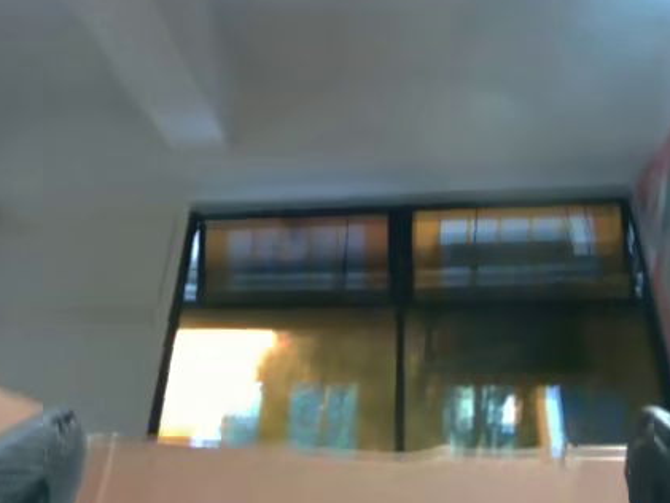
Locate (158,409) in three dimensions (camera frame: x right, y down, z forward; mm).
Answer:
(-802, 721, 2367)

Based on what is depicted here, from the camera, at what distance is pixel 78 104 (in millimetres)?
2384

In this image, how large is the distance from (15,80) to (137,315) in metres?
1.188

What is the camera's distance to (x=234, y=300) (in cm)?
262.7

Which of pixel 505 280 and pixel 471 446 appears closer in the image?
pixel 471 446

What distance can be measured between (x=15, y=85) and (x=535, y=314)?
2.591 metres

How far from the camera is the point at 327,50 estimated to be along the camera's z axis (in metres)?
2.069

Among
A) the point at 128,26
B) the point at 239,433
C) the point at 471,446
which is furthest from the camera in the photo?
the point at 239,433

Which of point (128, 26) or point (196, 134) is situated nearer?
point (128, 26)

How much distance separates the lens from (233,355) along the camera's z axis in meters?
2.513

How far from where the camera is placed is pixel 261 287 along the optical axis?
2636mm

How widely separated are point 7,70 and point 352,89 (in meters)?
1.512

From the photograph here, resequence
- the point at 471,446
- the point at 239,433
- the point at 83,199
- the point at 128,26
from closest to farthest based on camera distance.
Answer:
the point at 128,26 < the point at 471,446 < the point at 239,433 < the point at 83,199

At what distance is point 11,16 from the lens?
2073mm

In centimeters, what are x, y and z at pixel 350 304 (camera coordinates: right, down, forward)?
(8.0, 26.2, 254.3)

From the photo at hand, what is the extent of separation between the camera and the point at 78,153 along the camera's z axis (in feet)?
8.559

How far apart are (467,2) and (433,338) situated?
1.430 meters

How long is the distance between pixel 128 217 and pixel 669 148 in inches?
103.51

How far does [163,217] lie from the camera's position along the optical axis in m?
2.749

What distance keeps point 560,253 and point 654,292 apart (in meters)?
0.436

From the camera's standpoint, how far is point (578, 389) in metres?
2.234

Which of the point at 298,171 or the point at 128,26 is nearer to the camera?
the point at 128,26

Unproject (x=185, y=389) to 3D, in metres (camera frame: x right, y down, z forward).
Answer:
(-0.709, 0.655, 2.473)
